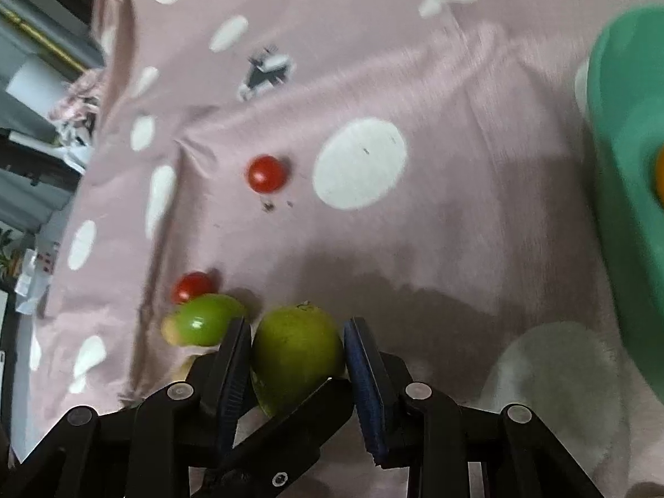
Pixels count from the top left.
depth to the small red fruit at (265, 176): 23 centimetres
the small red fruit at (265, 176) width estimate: 3 centimetres
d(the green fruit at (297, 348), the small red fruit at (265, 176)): 16 centimetres
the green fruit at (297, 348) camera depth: 10 centimetres
